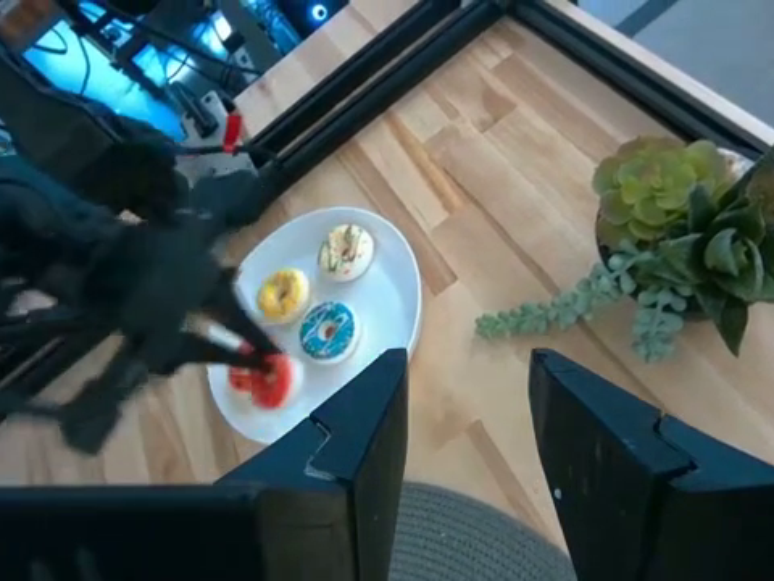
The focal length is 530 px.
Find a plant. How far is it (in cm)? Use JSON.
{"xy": [649, 176], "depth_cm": 27.4}
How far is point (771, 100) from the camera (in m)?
1.251
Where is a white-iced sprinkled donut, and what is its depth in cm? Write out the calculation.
Pixel: (347, 247)
Endpoints: (325, 273), (367, 231)
Size in the image = √((367 - 325)² + (273 - 231)²) = 59 px
Physical size ≈ 4.7 cm
Distance from the camera = focal length · physical size / size in the image = 530 · 4.7 / 59 = 42.2 cm
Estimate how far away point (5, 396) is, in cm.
53.4
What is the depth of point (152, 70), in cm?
213.5
